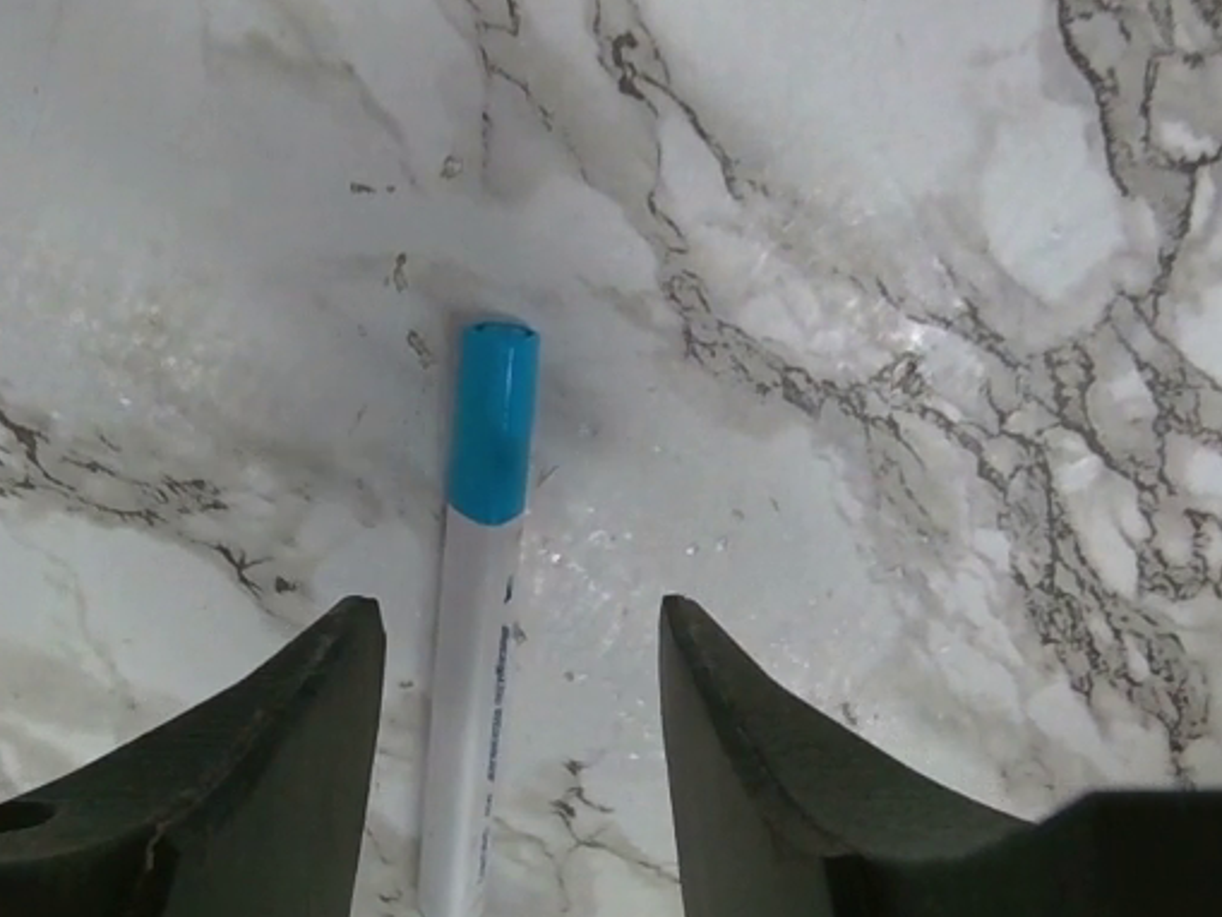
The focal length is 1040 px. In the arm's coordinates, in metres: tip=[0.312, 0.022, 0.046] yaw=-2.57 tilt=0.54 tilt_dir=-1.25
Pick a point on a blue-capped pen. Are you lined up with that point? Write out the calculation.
Blue-capped pen: pixel (474, 620)
Going straight down, the gripper lands at: (503, 550)
Gap right in the picture ≈ -0.005 m
Gap up in the picture ≈ -0.013 m
Picture right, in the arm's axes = (cos(yaw), sin(yaw)) = (cos(-2.57), sin(-2.57)) = (-0.841, -0.541)
Picture up, in the arm's axes = (-sin(yaw), cos(yaw)) = (0.541, -0.841)
Move = gap right × picture right + gap up × picture up = -0.005 × (-0.841, -0.541) + (-0.013) × (0.541, -0.841) = (-0.003, 0.014) m
Goal = tip + move = (0.312, 0.022) + (-0.003, 0.014) = (0.309, 0.036) m
Length of the move = √((-0.003)² + 0.014²) = 0.014 m
Lined up (within 0.02 m)? 0.014 < 0.02, so yes
